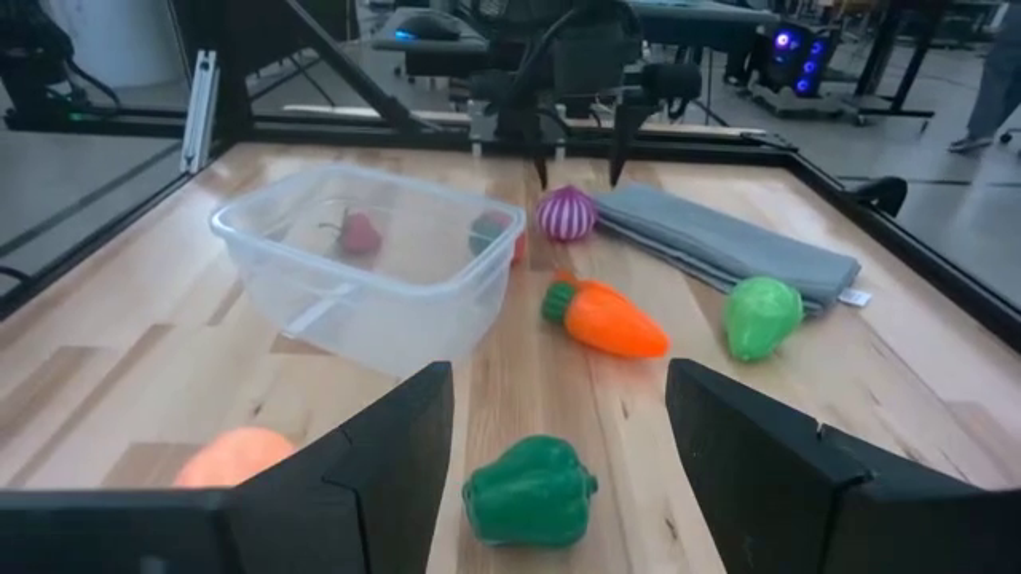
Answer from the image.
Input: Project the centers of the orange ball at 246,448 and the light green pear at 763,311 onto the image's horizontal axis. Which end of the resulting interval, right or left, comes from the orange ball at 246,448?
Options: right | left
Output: left
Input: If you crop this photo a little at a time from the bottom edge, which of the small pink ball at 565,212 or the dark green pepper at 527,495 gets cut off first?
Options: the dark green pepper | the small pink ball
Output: the dark green pepper
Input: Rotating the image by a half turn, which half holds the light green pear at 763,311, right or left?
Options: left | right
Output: left
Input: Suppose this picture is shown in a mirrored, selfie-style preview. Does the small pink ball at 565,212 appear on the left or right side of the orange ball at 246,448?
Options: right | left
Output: left
